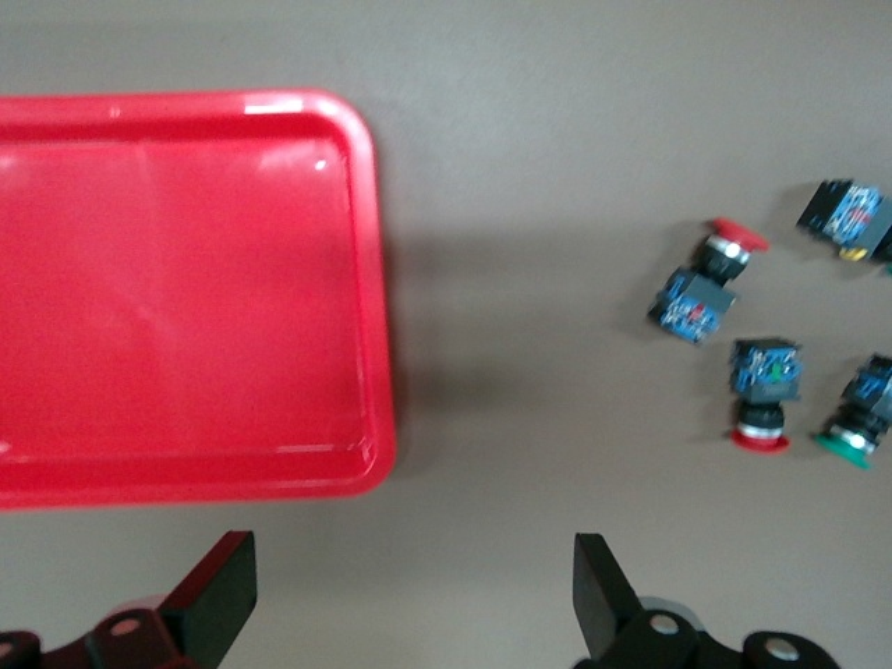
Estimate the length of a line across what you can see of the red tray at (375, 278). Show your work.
True size ≈ 26.4 cm
Edge pixels: (187, 94), (198, 502)
Size in pixels = √((198 - 187)² + (502 - 94)²) = 408 px
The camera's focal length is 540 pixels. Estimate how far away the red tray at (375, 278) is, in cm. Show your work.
Distance = focal length × true size / size in pixels = 540 × 26.4 / 408 = 34.9 cm
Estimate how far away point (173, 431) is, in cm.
39.0
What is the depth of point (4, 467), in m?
0.389
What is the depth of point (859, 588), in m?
0.450
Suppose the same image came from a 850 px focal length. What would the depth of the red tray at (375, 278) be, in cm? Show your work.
Distance = focal length × true size / size in pixels = 850 × 26.4 / 408 = 55.0 cm
